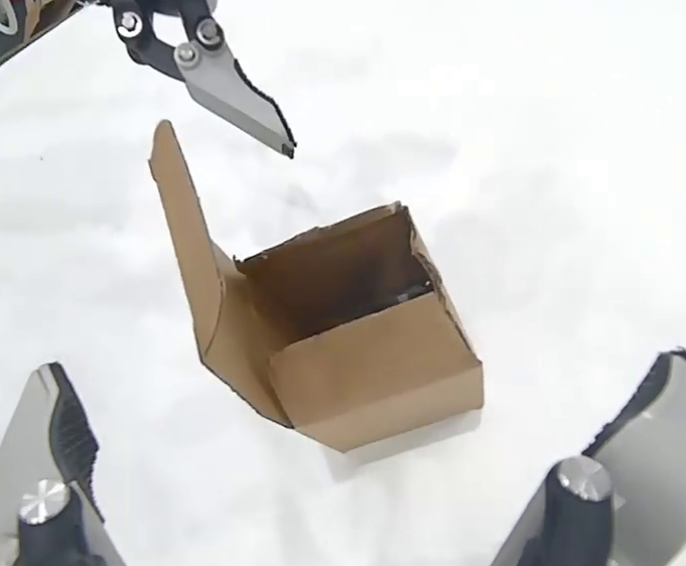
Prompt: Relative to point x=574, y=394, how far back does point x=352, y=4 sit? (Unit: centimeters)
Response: 18.0

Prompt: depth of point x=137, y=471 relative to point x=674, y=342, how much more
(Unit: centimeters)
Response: 5.1

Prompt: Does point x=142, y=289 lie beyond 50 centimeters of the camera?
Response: No

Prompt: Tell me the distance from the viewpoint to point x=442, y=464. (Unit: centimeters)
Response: 24.5

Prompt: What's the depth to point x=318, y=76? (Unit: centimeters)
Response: 39.8

